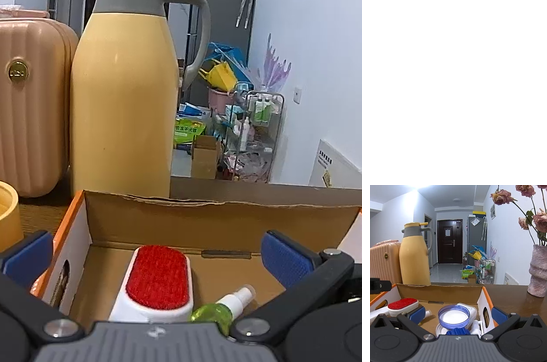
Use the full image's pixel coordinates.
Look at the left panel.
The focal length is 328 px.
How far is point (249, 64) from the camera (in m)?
2.75
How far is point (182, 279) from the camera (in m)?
0.25
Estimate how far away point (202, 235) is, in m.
0.34
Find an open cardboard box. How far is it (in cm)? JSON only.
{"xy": [216, 213], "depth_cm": 33.4}
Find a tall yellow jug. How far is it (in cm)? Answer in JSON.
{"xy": [126, 88], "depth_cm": 36.6}
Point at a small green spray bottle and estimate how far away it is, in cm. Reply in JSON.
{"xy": [223, 307], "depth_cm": 24.3}
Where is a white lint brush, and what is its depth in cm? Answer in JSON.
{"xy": [157, 276], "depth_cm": 24.4}
